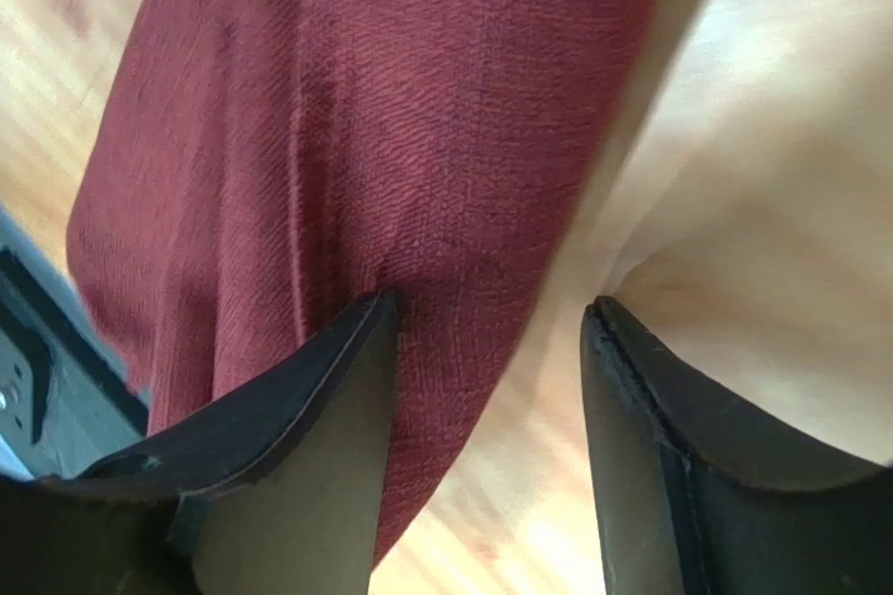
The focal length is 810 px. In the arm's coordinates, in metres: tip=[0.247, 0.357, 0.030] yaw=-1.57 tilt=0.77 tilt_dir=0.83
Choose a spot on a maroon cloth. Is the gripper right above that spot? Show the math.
Maroon cloth: pixel (393, 15)
Where the gripper would land: (505, 298)
Error right in the image ≈ -0.020 m
Error up in the image ≈ 0.052 m
Image right, in the arm's axes = (cos(yaw), sin(yaw)) = (cos(-1.57), sin(-1.57)) = (0.001, -1.000)
Image up, in the arm's axes = (-sin(yaw), cos(yaw)) = (1.000, 0.001)
Move = error right * image right + error up * image up = -0.020 * (0.001, -1.000) + 0.052 * (1.000, 0.001) = (0.052, 0.020) m
Target = tip + move = (0.247, 0.357) + (0.052, 0.020) = (0.299, 0.377) m
Distance to move = sqrt(0.052^2 + 0.020^2) = 0.056 m
Lined up (within 0.02 m)? 0.056 >= 0.02, so no
